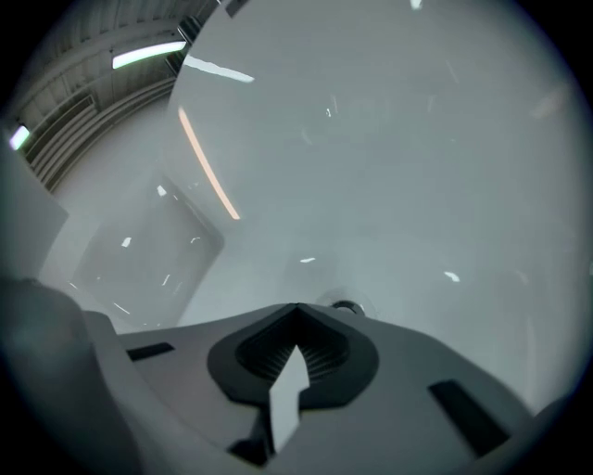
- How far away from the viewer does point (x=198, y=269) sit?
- 46.5 centimeters
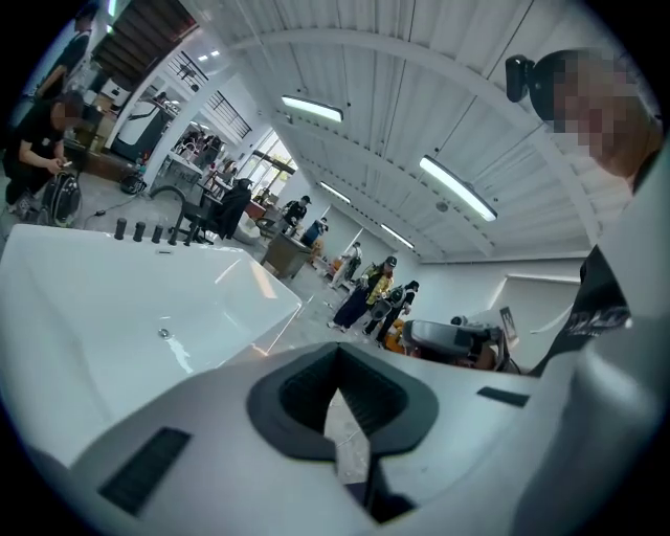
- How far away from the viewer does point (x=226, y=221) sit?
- 164.7 centimeters
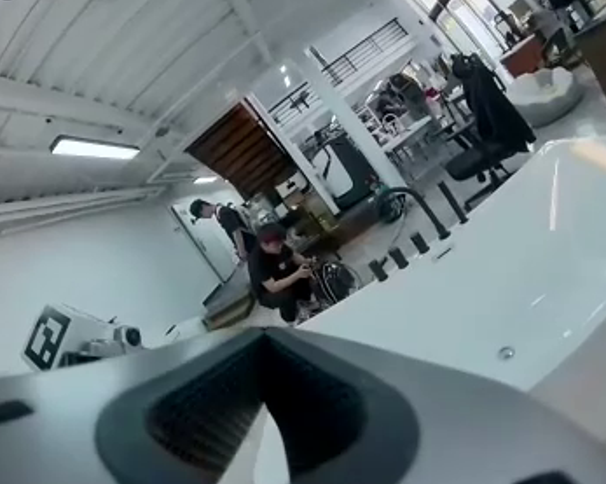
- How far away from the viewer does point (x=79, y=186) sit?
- 267.5 centimeters
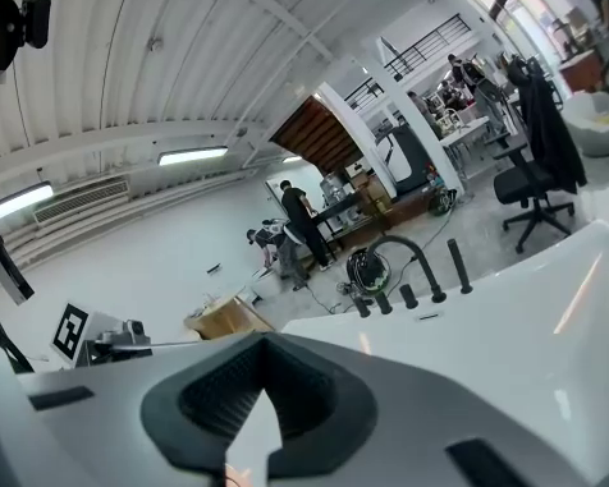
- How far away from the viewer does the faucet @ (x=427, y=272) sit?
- 60.8 centimeters
